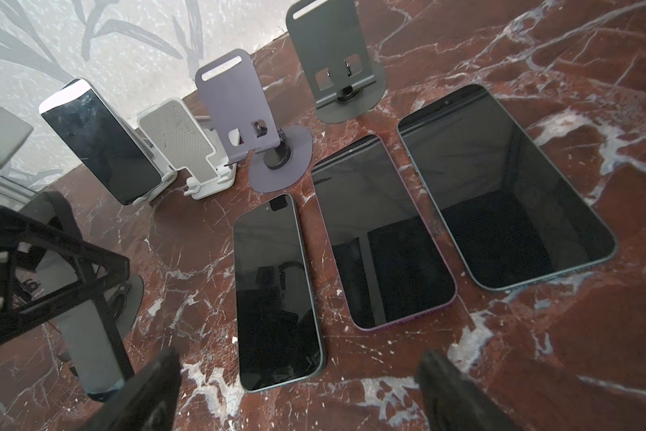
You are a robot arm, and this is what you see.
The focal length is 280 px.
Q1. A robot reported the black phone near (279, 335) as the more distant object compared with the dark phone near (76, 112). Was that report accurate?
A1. no

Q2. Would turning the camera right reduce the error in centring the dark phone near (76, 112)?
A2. no

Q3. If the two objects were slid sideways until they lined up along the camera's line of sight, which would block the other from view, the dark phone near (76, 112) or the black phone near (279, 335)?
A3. the black phone

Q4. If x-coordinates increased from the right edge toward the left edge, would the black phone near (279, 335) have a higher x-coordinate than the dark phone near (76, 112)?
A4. no

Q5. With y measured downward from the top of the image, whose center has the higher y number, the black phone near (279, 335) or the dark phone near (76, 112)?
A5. the black phone

